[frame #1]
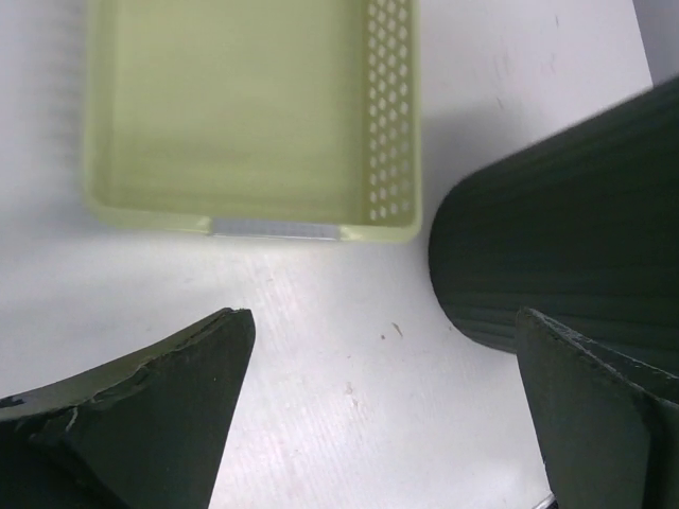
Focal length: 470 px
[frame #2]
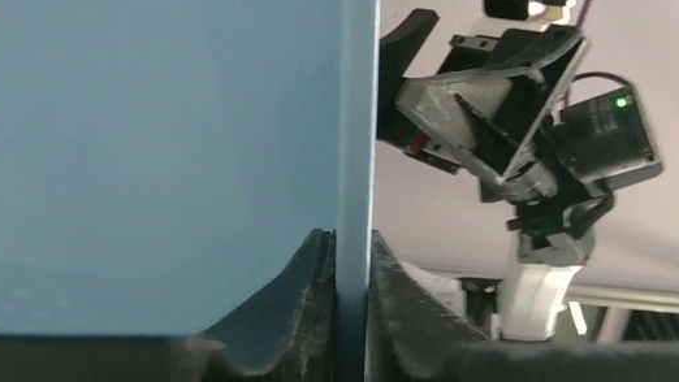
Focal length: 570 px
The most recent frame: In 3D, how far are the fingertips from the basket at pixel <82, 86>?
approximately 11.1 cm
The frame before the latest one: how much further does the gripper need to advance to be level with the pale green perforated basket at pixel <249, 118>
approximately 24.1 cm
